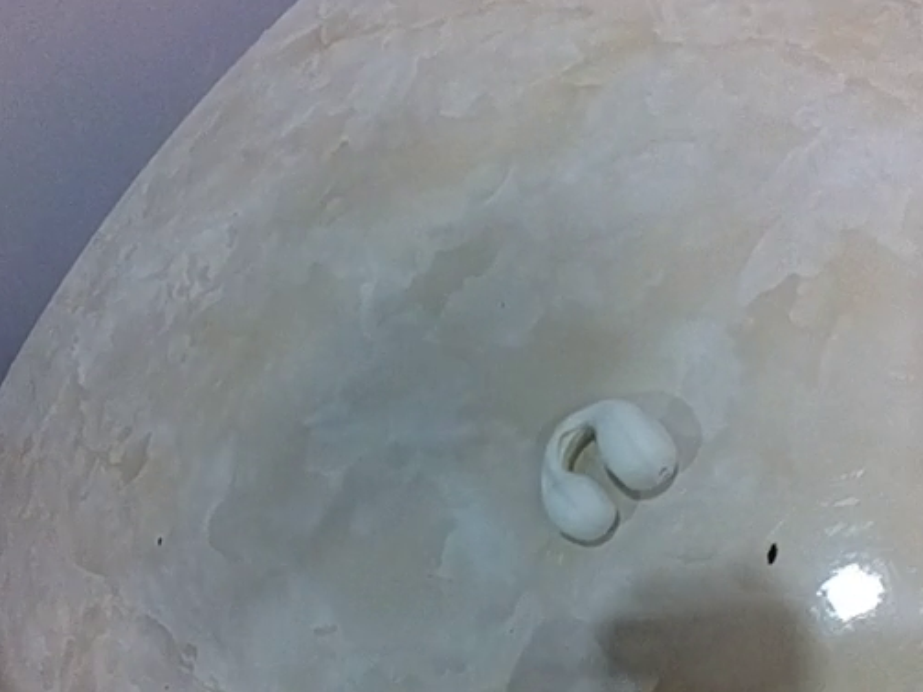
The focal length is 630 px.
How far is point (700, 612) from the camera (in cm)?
10.7
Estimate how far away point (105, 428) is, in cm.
21.4
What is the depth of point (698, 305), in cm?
12.7
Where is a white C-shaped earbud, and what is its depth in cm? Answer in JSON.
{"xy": [635, 446], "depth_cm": 11.8}
